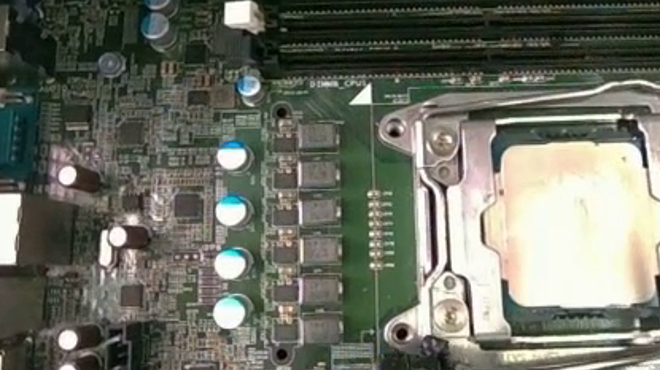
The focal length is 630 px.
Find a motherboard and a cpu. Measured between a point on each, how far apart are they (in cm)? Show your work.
Motherboard: pixel (320, 221), depth ≈ 16.8 cm
Cpu: pixel (571, 221), depth ≈ 16.6 cm
Difference across the image ≈ 6.6 cm
Depth difference = 16.8 − 16.6 = 0.2 cm
Straight-line distance = √(difference across the image² + depth difference²) = √(6.6² + 0.2²) = 6.6 cm
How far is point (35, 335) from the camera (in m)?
0.166
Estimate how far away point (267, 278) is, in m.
0.170
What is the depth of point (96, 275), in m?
0.171
